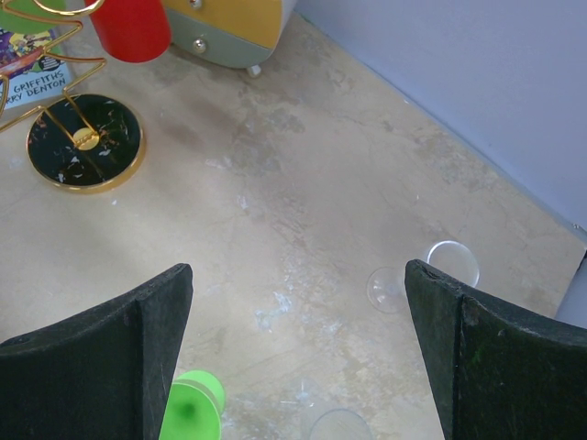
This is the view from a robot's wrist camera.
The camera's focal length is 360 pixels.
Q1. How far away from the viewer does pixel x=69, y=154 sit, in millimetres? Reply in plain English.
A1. Pixel x=69, y=154 sits 503mm from the camera.

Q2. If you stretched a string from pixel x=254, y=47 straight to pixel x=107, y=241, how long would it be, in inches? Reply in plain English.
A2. The estimated distance from pixel x=107, y=241 to pixel x=254, y=47 is 13.7in.

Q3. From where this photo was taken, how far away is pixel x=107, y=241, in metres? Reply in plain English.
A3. Pixel x=107, y=241 is at a depth of 0.497m.

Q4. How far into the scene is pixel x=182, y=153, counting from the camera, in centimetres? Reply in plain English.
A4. The camera sees pixel x=182, y=153 at a depth of 55.3cm.

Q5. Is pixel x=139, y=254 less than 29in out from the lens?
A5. yes

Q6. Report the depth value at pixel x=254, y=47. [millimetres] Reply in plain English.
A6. Measured from the camera, pixel x=254, y=47 is 523mm away.

